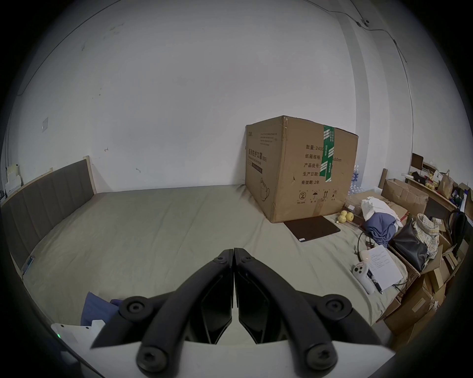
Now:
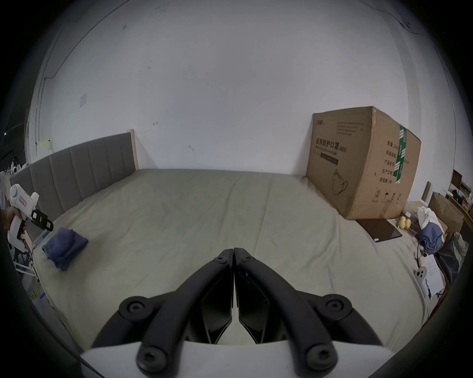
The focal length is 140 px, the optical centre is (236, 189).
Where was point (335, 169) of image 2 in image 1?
[261, 177]
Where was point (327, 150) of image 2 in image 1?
[255, 160]
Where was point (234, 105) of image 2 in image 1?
[172, 127]
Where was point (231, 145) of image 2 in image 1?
[172, 164]
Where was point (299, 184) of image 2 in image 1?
[234, 193]
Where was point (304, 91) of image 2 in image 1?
[236, 105]
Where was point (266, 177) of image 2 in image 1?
[204, 191]
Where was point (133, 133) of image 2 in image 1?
[88, 159]
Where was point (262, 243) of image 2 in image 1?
[182, 251]
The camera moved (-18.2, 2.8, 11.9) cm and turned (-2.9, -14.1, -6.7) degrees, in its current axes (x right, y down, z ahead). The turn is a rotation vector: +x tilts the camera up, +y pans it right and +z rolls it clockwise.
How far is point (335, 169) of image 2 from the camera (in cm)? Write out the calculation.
Same point in image 1: (261, 177)
Lens distortion: too large to triangulate
Depth by eye ≈ 62.4 cm
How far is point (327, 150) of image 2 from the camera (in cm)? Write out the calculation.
Same point in image 1: (255, 160)
Lens distortion: too large to triangulate
Depth by eye ≈ 70.9 cm
